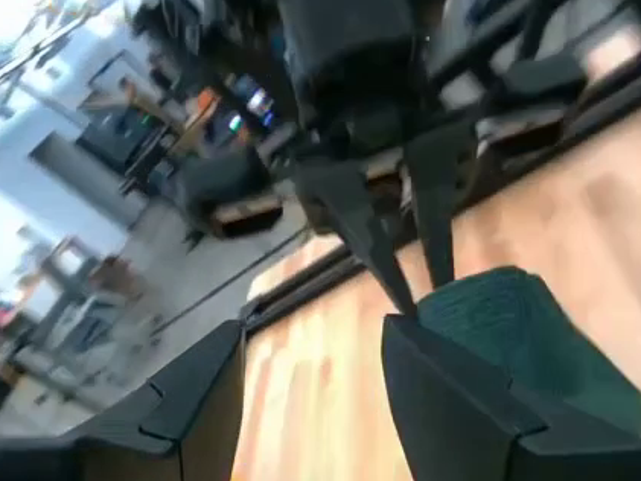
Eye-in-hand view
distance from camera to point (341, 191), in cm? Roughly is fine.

22

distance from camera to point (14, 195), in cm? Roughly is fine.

407

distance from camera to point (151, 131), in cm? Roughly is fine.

387

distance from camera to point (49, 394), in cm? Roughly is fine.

269

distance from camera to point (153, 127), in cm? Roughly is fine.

388

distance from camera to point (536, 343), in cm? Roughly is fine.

19

